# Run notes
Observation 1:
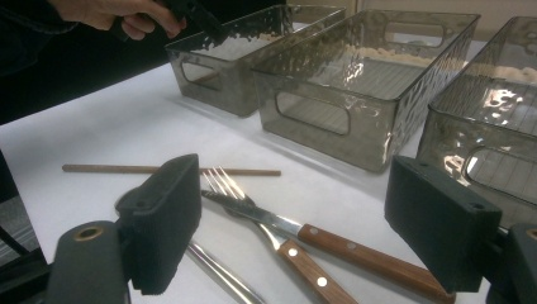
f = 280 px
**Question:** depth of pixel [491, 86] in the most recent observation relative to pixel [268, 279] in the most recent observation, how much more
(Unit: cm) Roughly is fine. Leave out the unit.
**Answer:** 16

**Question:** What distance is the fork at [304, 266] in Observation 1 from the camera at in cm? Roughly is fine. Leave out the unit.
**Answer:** 18

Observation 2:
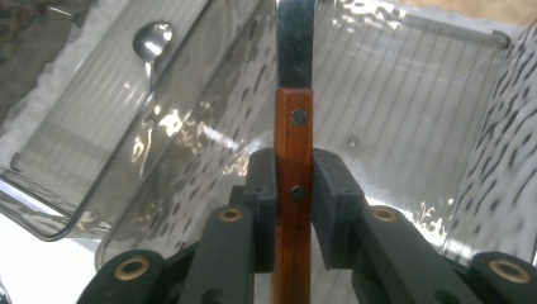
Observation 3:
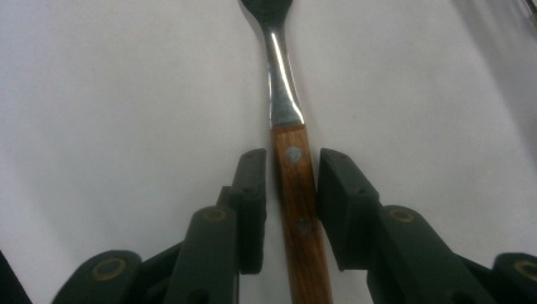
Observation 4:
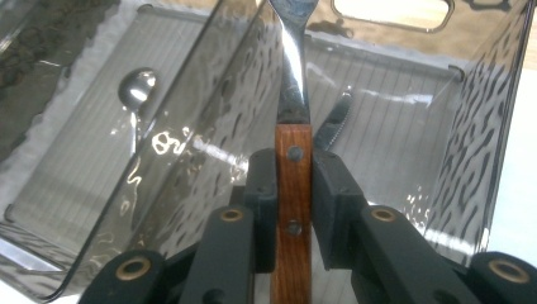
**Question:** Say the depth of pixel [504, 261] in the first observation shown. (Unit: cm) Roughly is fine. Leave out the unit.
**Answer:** 6

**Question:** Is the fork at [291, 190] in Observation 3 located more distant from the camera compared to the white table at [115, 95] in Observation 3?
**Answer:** No

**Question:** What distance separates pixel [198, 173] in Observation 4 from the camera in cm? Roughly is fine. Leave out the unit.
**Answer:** 17

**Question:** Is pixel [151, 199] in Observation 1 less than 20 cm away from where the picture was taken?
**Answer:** Yes

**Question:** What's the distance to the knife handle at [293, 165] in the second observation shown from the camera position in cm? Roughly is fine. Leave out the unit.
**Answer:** 8

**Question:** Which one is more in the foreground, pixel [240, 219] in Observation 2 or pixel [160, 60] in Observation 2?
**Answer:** pixel [240, 219] in Observation 2

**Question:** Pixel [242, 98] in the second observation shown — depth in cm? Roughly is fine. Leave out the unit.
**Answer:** 18

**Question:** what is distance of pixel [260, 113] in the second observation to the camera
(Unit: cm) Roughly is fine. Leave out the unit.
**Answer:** 21

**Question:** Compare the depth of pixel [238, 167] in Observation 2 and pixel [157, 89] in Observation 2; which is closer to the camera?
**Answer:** pixel [157, 89] in Observation 2

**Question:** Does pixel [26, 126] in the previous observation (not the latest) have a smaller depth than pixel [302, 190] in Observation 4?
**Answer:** No

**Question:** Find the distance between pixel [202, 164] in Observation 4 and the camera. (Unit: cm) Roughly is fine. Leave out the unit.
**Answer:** 18

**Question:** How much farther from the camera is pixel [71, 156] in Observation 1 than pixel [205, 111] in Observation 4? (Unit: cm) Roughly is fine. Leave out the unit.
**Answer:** 18

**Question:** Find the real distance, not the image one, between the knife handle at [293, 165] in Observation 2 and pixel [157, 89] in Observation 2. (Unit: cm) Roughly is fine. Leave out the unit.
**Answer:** 10

